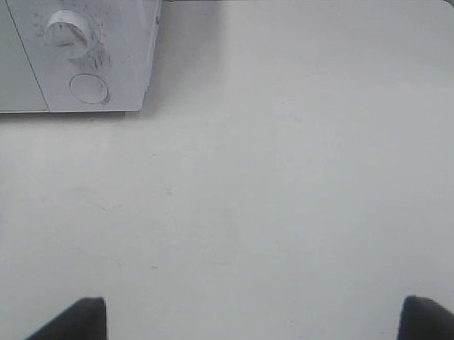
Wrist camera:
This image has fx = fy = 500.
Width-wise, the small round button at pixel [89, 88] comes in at 34 mm.
